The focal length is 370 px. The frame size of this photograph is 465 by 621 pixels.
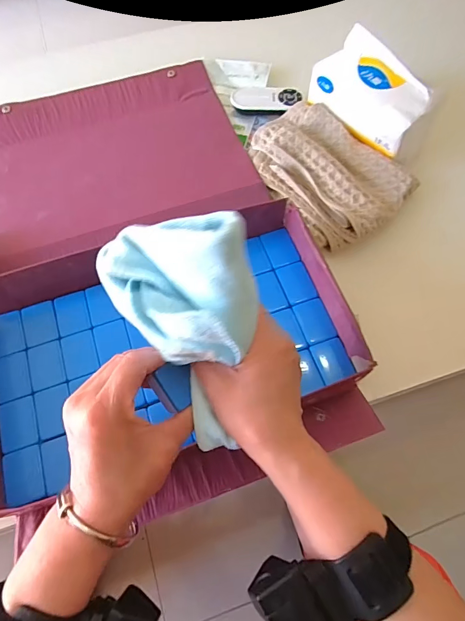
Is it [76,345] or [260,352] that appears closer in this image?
[260,352]

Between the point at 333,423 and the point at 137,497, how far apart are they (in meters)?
0.220

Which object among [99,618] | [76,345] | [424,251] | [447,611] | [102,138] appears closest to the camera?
[447,611]

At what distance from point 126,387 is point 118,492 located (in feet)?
0.216

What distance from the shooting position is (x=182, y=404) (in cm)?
26.7

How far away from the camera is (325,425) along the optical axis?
1.242 feet

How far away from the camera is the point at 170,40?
1381 millimetres

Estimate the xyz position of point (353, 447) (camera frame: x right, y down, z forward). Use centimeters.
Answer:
(40.3, 45.7, 122.0)

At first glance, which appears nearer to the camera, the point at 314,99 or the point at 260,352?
the point at 260,352

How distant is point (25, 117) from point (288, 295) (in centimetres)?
48.6

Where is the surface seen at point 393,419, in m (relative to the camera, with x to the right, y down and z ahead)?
(0.498, 0.338, 1.131)

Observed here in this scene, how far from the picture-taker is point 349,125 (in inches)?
20.28

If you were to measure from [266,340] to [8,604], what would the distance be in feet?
0.721

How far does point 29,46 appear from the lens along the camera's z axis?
1525 millimetres

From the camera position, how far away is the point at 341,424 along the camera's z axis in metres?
0.377

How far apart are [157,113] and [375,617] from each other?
629 millimetres

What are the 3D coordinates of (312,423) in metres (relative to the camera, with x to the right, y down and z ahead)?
(0.084, 0.118, 0.380)

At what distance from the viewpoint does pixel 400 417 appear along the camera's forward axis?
43.76 inches

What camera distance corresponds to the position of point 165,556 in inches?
26.55

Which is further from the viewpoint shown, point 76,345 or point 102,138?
point 102,138

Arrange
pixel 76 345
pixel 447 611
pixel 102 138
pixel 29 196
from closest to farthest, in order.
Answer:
pixel 447 611, pixel 76 345, pixel 29 196, pixel 102 138

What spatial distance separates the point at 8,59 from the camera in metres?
1.540

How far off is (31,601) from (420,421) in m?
1.090
